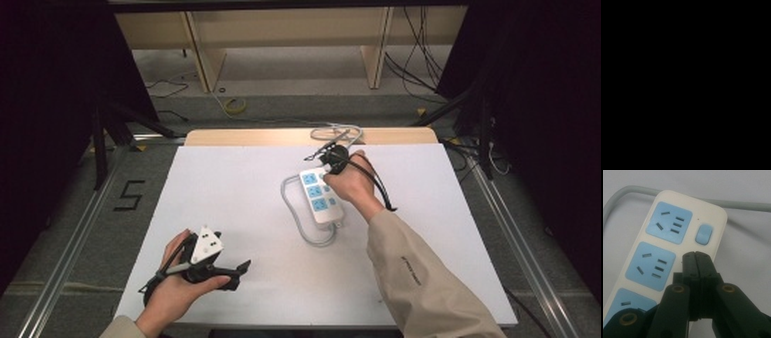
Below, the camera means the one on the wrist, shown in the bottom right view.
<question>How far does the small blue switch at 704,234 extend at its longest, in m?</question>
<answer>0.018 m</answer>
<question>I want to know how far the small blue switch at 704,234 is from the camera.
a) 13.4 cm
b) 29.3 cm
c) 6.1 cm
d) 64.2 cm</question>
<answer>a) 13.4 cm</answer>
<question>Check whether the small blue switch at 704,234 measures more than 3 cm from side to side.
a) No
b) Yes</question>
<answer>a) No</answer>
